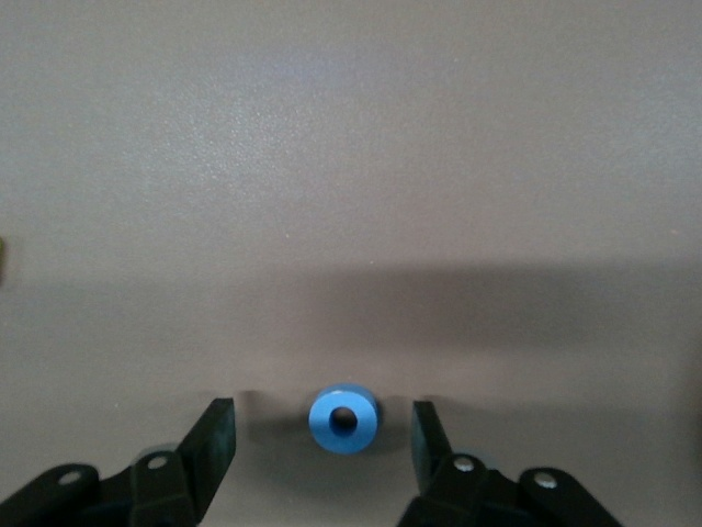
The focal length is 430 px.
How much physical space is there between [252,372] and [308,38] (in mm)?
124

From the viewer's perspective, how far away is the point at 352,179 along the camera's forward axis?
153mm

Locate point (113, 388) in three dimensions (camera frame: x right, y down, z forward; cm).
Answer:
(-9.5, 4.9, 16.7)

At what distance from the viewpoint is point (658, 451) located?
0.155m

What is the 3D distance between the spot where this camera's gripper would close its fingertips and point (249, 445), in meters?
0.032

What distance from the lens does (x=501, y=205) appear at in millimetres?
150

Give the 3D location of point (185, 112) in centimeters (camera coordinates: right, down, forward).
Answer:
(-6.2, -5.6, 15.5)

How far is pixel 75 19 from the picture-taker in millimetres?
155

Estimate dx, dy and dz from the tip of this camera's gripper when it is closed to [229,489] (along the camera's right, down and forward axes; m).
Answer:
(-0.039, 0.029, 0.004)

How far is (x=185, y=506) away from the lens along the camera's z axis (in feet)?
0.294

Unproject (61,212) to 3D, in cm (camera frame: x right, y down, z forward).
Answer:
(-11.3, -2.0, 16.2)

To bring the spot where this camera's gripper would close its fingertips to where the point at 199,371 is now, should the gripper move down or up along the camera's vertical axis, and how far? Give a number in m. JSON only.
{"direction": "up", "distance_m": 0.018}

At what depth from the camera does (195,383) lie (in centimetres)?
16.5

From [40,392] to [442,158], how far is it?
0.599 feet

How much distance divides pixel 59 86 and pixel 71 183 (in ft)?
0.119

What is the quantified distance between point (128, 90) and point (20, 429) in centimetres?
14.3

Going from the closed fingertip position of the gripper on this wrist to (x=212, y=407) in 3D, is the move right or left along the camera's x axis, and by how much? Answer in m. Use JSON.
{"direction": "left", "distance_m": 0.038}

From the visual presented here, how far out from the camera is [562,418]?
156mm

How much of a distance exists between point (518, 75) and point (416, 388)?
117 mm

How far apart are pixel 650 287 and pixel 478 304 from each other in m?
0.061

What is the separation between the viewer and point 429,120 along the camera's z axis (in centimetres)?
15.0

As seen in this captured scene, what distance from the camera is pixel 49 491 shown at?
99 mm
